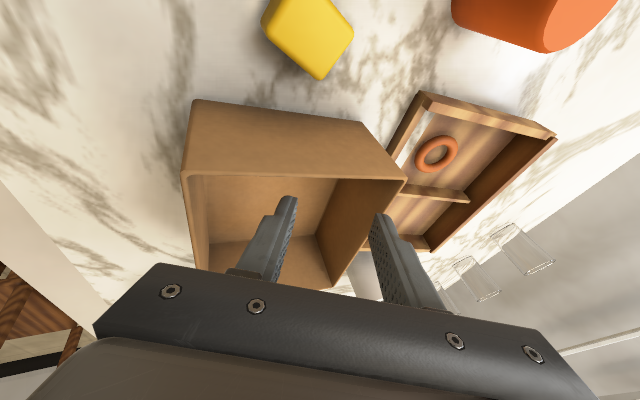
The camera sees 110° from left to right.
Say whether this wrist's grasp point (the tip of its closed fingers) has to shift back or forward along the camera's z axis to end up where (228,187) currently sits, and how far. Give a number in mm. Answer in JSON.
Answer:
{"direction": "forward", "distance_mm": 50}

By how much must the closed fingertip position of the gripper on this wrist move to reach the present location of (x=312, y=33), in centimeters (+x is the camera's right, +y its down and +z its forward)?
(-1.3, -9.6, -3.6)

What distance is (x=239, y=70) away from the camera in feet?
0.468

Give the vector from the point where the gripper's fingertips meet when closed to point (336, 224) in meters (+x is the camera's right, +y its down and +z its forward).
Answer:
(0.008, 0.014, 0.088)

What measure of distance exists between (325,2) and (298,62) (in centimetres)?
2.9

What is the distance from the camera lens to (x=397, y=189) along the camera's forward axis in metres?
0.155

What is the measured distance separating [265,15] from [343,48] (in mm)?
44

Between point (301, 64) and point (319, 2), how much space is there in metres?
0.028

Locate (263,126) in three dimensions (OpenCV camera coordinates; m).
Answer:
(-0.035, -0.046, 0.143)

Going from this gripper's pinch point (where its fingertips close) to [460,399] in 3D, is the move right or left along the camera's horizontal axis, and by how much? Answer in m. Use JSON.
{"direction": "right", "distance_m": 0.019}

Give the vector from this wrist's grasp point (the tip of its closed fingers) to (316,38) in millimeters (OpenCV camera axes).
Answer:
(-11, -95, -34)

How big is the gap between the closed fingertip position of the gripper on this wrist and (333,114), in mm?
87

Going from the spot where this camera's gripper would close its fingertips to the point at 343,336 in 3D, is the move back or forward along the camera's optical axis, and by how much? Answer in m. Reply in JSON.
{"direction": "back", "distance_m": 0.099}

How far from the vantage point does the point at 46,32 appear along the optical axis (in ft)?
0.356

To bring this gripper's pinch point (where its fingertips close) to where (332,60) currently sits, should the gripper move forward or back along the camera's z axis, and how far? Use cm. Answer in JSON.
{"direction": "back", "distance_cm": 2.4}

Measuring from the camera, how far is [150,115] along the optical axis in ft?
0.480

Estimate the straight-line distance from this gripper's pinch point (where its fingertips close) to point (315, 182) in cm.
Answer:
8.3

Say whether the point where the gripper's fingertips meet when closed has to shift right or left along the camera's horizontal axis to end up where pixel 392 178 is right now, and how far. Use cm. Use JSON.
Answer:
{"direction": "right", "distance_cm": 3.6}

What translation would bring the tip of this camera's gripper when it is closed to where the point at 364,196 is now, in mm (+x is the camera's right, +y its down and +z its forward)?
(28, -15, 40)

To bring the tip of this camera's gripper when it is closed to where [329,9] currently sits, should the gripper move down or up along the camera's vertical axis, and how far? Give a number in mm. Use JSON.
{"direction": "up", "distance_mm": 105}
